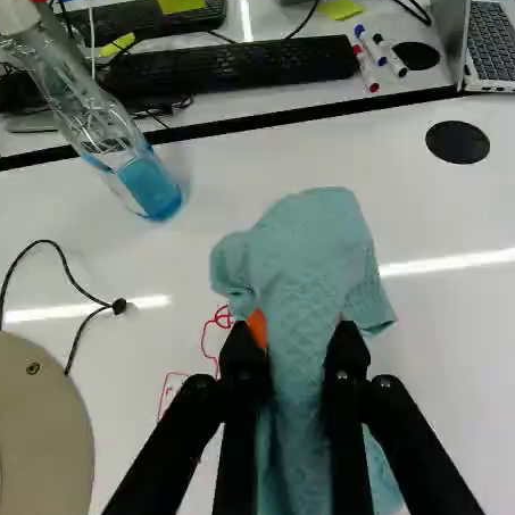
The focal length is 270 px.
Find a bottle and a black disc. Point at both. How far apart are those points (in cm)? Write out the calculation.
Bottle: at (94, 123), depth ~ 25.9 cm
Black disc: at (456, 142), depth ~ 40.0 cm
Difference across the image ~ 43.5 cm
Depth difference = 40.0 - 25.9 = 14.1 cm
Straight-line distance = sqrt(difference across the image**2 + depth difference**2) = sqrt(43.5**2 + 14.1**2) = 45.7 cm
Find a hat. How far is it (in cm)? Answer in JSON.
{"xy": [6, 445], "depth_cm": 25.3}
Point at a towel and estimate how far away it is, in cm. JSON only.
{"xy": [301, 267], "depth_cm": 12.5}
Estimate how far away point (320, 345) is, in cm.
11.6
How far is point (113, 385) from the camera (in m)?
0.285
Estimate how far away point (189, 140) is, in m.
0.442
